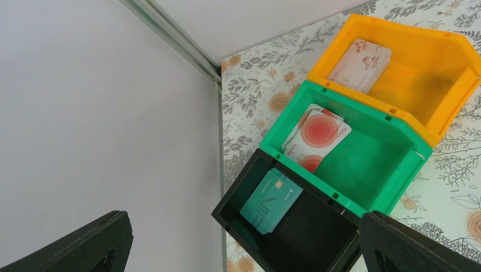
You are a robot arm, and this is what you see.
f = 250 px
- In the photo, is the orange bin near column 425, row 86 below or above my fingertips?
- In the photo, the orange bin near column 425, row 86 is above the fingertips.
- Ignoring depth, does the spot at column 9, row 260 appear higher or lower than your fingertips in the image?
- In the image, the spot at column 9, row 260 appears lower than the fingertips.
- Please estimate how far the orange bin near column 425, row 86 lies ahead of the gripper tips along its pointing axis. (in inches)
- Moving straight along its axis, the tool tip reaches the level of the orange bin after 11.0 inches.
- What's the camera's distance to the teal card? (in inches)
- From where the picture was taken, the teal card is about 15.0 inches away.
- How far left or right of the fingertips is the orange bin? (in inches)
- For the fingers to line up with the orange bin, the hand should shift 10.2 inches right.
